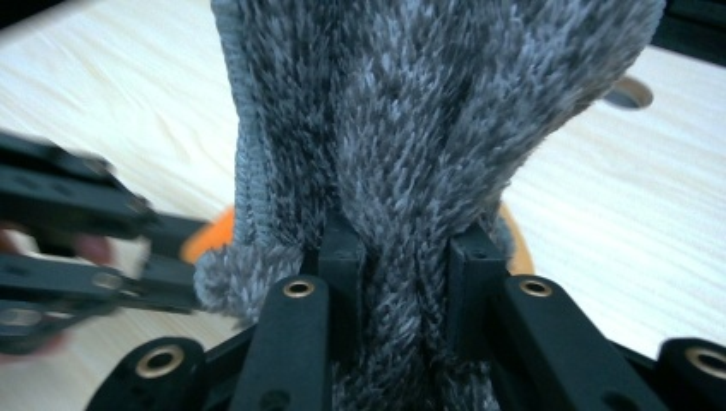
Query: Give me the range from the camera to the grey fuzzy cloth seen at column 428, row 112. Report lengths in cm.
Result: Roughly 6.7 centimetres.
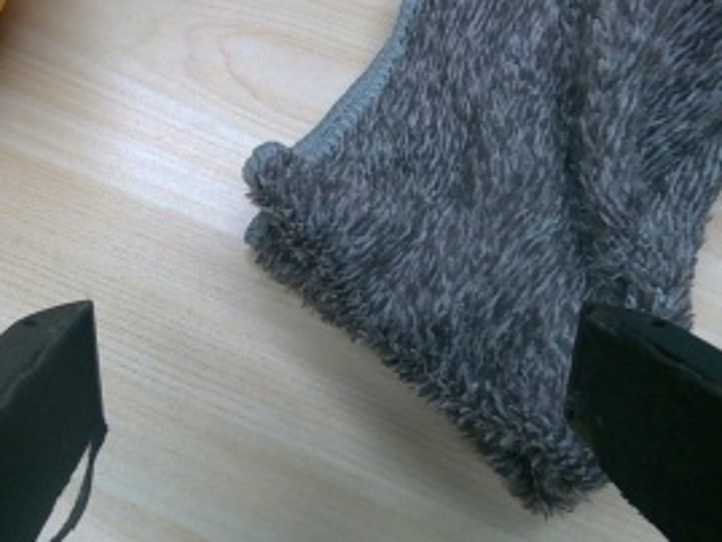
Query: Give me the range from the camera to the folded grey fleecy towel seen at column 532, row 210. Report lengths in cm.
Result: Roughly 15.8 centimetres.
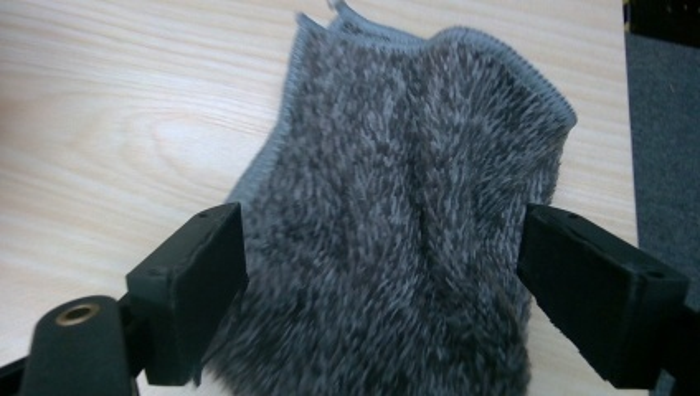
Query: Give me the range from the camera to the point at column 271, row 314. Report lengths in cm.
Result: Roughly 10.6 centimetres.
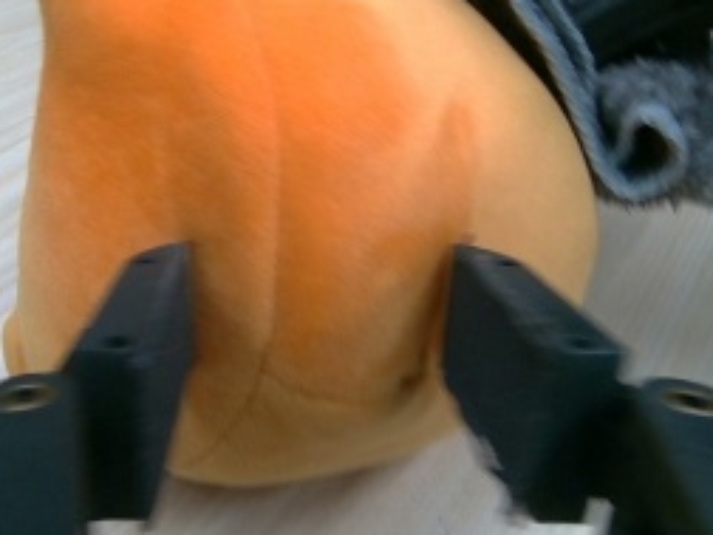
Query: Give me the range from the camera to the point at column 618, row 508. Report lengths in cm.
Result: Roughly 7.6 centimetres.
